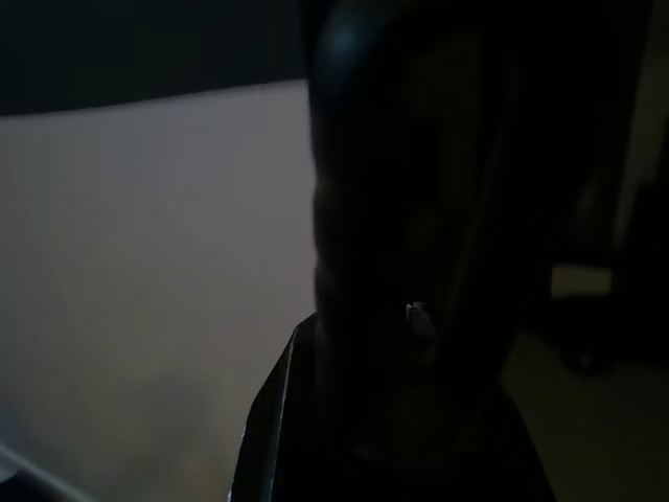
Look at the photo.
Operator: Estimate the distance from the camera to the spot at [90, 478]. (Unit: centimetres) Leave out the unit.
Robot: 87.1
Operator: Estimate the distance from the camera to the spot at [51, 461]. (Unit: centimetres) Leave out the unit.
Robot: 90.4
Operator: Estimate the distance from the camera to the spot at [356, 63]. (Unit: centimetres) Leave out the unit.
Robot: 10.8
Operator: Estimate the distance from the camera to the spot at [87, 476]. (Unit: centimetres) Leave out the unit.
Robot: 87.3
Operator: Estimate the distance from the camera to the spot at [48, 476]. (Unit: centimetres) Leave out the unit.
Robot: 92.3
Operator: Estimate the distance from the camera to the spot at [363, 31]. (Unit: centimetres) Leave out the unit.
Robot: 10.7
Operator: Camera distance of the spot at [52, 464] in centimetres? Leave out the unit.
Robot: 90.6
